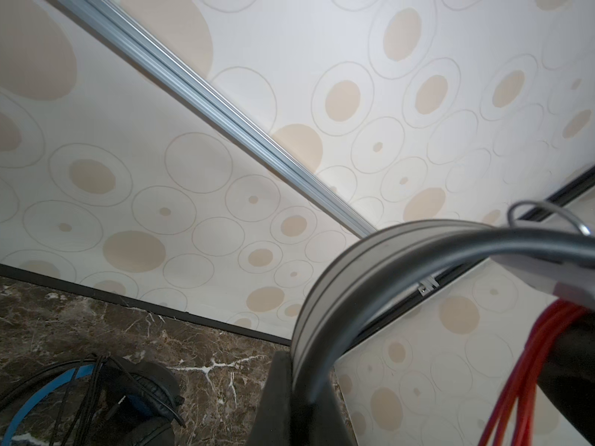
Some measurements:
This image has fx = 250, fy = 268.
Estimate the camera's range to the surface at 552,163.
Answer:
Approximately 24 inches.
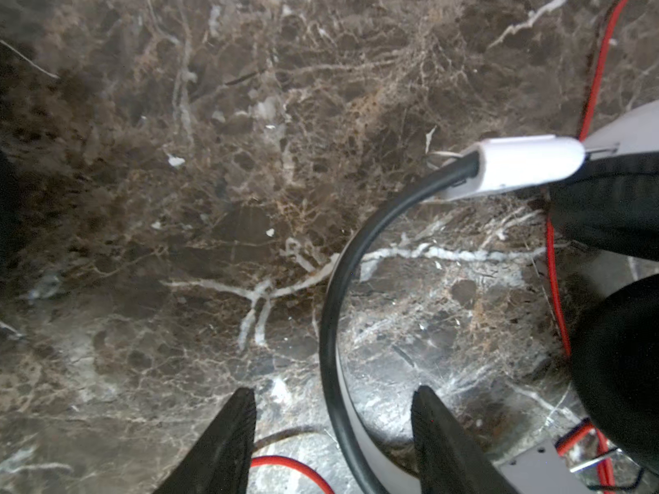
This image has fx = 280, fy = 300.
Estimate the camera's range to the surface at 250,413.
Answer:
Approximately 3 inches.
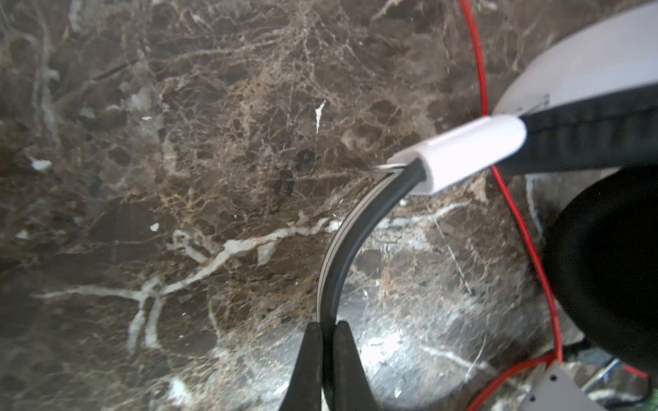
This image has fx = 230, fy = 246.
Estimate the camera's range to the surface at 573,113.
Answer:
Approximately 4 inches.
